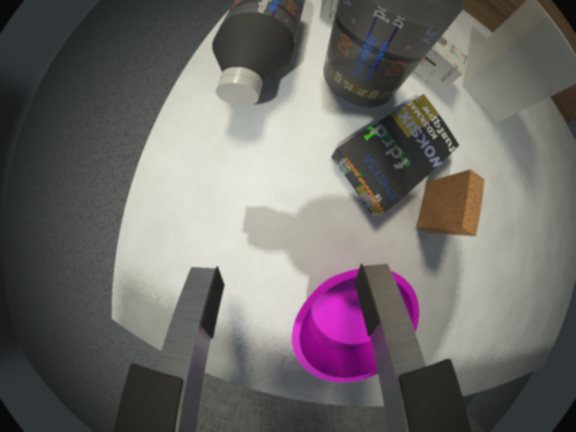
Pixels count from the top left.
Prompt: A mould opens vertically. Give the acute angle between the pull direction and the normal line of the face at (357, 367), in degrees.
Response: 73

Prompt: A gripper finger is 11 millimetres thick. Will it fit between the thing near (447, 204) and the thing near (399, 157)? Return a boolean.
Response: false

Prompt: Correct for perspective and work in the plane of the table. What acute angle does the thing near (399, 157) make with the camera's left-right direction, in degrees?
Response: 35

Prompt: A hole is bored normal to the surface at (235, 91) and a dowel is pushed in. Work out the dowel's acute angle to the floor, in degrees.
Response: 0

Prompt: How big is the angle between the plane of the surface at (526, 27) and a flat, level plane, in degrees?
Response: 90

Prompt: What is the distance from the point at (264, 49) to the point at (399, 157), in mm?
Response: 118

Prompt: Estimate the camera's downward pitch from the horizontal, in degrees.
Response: 89

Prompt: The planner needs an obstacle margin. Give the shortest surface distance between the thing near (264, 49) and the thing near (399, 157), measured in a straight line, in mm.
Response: 62

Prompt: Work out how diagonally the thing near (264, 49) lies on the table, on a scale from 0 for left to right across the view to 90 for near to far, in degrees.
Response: 81

